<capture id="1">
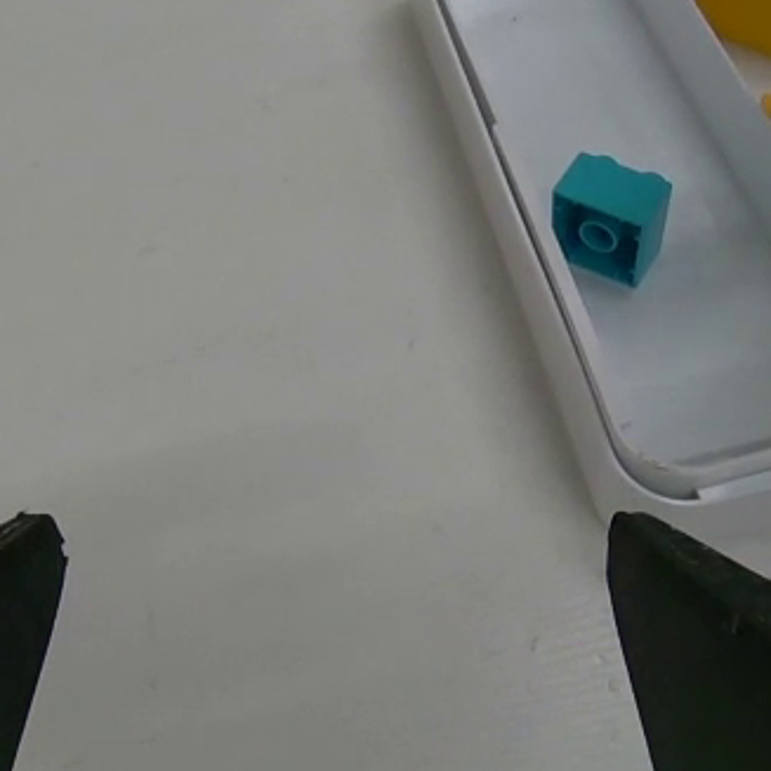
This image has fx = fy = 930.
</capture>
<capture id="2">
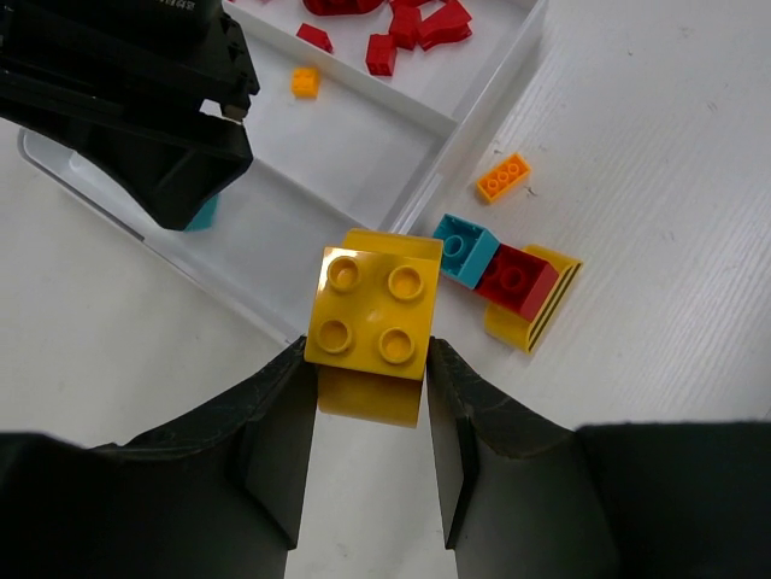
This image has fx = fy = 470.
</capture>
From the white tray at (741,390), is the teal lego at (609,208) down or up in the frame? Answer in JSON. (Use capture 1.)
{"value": "up"}

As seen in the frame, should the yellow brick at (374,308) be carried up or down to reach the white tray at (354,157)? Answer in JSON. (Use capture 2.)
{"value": "up"}

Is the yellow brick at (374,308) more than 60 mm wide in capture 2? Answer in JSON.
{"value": false}

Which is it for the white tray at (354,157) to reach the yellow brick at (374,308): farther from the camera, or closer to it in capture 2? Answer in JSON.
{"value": "closer"}

